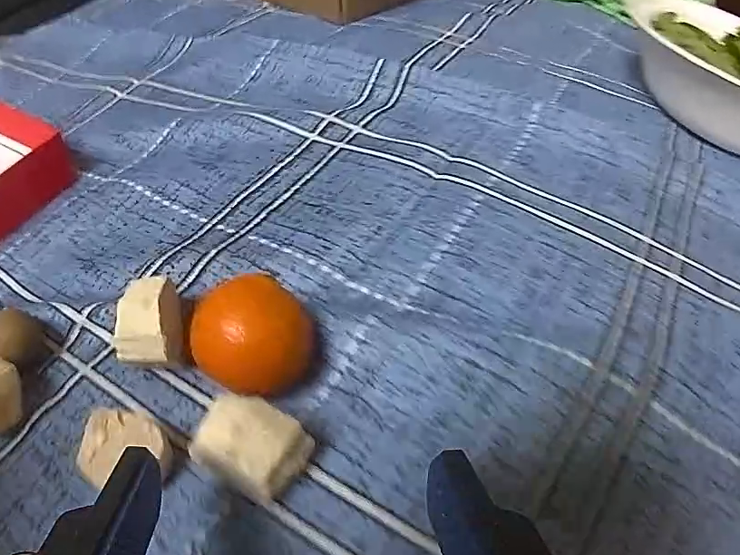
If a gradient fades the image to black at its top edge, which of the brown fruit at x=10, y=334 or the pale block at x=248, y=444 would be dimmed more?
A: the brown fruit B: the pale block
A

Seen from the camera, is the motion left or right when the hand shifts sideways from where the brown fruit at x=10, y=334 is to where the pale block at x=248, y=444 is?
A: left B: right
B

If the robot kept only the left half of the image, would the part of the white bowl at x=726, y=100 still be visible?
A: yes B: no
B

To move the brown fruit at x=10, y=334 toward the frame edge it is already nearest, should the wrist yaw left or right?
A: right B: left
A

